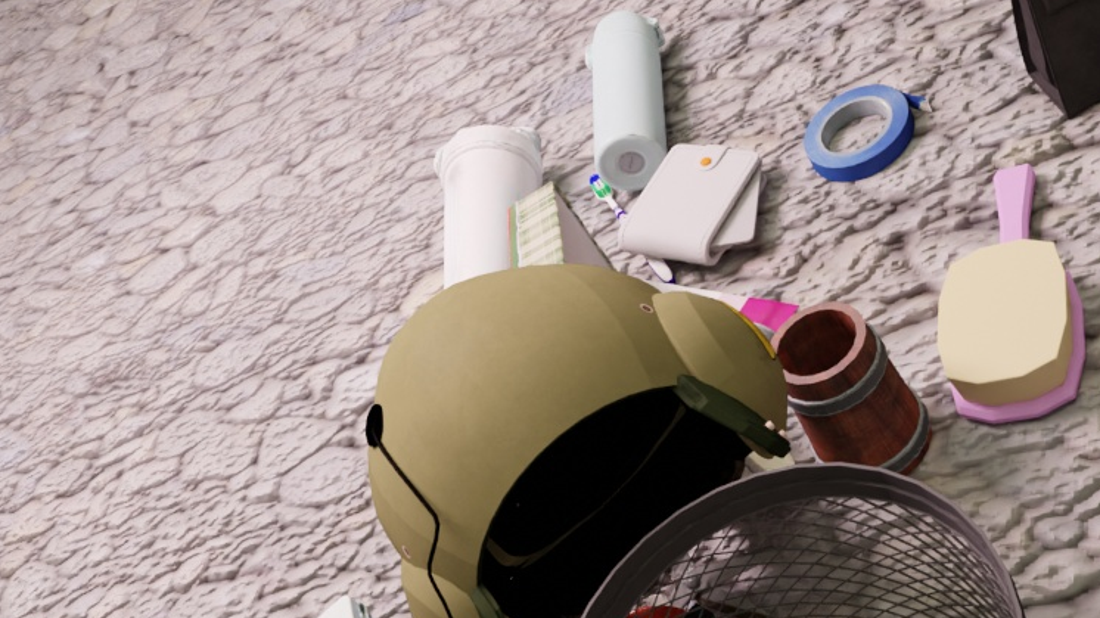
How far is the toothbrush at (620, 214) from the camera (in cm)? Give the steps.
Edges: (591, 175), (673, 284)
True size across the line of sight ≈ 11.9 cm
Apparent size = √((673 − 591)² + (284 − 175)²) = 136 px
Focal length ≈ 1350 px
Depth = focal length × true size / apparent size = 1350 × 11.9 / 136 = 118.1 cm
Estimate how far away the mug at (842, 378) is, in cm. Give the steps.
Edges: (799, 311), (905, 474)
True size across the line of sight ≈ 12.9 cm
Apparent size = √((905 − 799)² + (474 − 311)²) = 194 px
Depth = focal length × true size / apparent size = 1350 × 12.9 / 194 = 89.8 cm
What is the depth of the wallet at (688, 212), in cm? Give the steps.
Edges: (619, 221), (755, 221)
True size across the line of sight ≈ 11.3 cm
Apparent size = 755 − 619 = 136 px
Depth = focal length × true size / apparent size = 1350 × 11.3 / 136 = 112.2 cm
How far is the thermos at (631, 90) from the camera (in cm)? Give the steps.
Edges: (622, 10), (630, 193)
True size across the line of sight ≈ 17.0 cm
Apparent size = √((630 − 622)² + (193 − 10)²) = 183 px
Depth = focal length × true size / apparent size = 1350 × 17.0 / 183 = 125.4 cm
